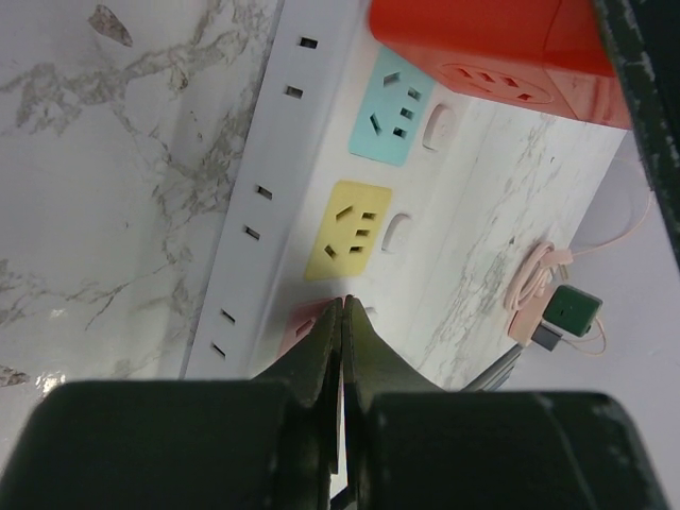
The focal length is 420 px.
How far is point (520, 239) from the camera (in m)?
0.436
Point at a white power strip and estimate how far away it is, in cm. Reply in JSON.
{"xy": [295, 156], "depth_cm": 11.5}
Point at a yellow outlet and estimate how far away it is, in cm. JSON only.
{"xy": [357, 206], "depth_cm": 13.4}
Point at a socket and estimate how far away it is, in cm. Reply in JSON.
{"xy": [400, 89], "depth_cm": 12.3}
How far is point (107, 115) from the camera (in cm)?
9.7
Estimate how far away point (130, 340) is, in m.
0.129
